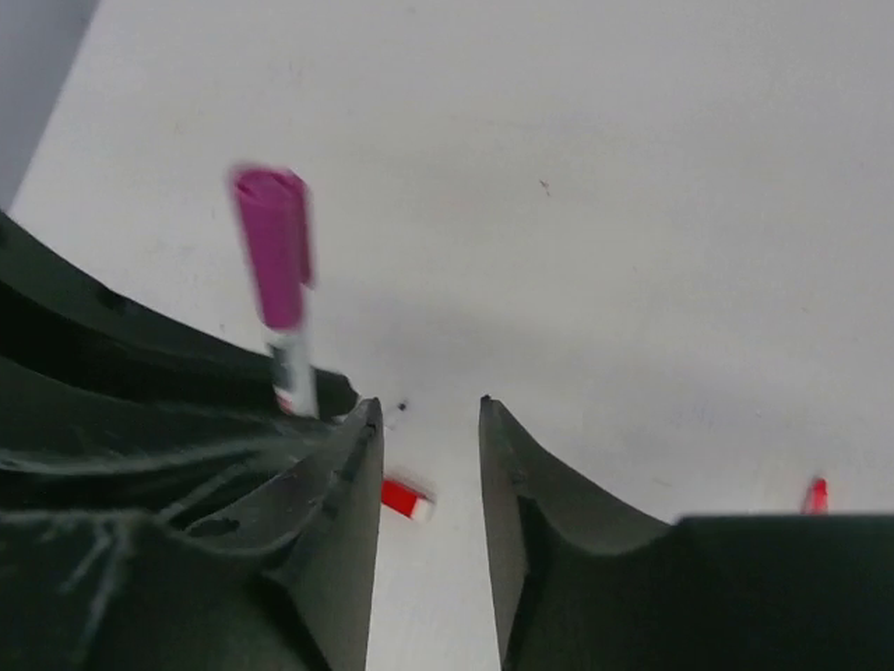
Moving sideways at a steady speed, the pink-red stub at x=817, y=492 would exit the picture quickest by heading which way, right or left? right
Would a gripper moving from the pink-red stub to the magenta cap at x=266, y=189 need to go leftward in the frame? yes
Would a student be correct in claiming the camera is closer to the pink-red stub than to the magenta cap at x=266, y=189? no
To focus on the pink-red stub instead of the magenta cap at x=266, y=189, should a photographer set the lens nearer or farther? farther
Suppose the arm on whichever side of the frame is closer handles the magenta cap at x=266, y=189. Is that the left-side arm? yes
